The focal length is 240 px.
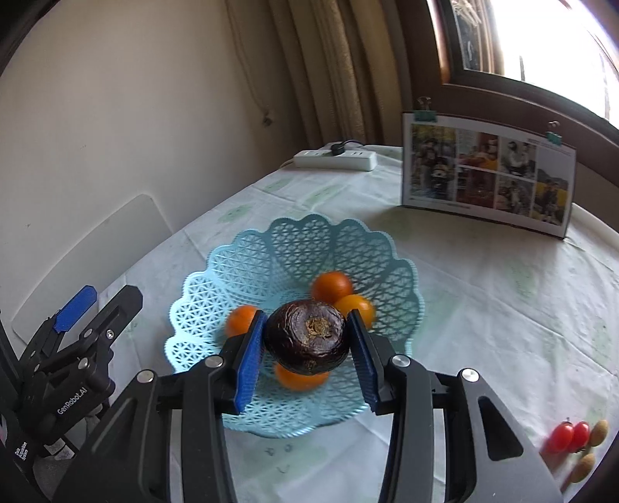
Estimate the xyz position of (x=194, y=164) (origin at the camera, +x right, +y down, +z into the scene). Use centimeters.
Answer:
(-35.5, -28.5, 64.6)

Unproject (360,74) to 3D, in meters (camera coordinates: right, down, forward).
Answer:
(0.163, -0.555, 0.558)

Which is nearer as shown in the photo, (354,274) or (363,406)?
(363,406)

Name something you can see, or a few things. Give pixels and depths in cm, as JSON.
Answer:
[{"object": "dark purple round fruit", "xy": [305, 336], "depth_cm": 9.7}, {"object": "clipped photo board", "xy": [487, 174], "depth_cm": 24.5}, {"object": "light blue lattice basket", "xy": [309, 232], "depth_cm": 26.0}, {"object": "white power strip", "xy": [336, 158], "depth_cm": 46.6}]

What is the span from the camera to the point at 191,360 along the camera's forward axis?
17.2 centimetres

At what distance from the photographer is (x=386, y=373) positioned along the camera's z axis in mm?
69

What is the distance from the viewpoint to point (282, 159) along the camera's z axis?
845 mm

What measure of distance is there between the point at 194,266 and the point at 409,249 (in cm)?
30.1

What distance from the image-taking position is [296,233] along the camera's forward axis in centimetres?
26.5

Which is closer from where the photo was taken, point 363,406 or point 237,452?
point 363,406

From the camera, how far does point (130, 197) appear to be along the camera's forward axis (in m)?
0.546

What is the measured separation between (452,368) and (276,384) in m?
0.148

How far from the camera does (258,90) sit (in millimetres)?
662

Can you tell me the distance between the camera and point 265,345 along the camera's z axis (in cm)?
10.4

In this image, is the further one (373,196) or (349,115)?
(349,115)

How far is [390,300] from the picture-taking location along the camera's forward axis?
7.40 inches

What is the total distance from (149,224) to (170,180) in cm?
15.0

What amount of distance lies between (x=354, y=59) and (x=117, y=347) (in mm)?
873
